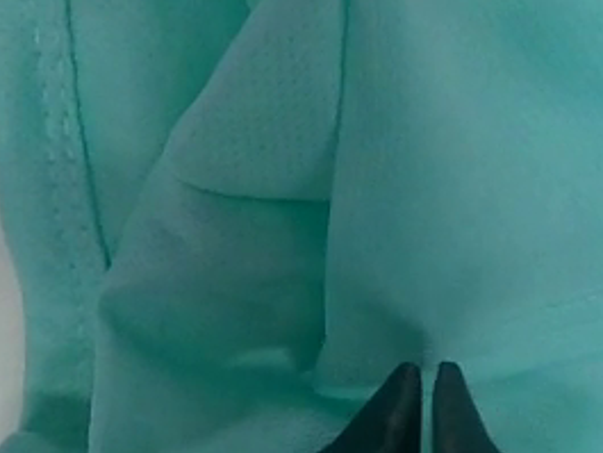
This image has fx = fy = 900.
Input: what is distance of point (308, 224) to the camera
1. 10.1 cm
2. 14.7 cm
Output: 2
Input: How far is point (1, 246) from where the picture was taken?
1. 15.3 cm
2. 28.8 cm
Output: 1
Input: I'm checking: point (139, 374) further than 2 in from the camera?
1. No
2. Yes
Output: 2
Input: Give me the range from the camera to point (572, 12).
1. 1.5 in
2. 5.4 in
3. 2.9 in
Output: 2
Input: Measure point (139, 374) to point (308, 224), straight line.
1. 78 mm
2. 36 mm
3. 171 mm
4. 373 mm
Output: 2
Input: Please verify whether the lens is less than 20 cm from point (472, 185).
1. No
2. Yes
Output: 2
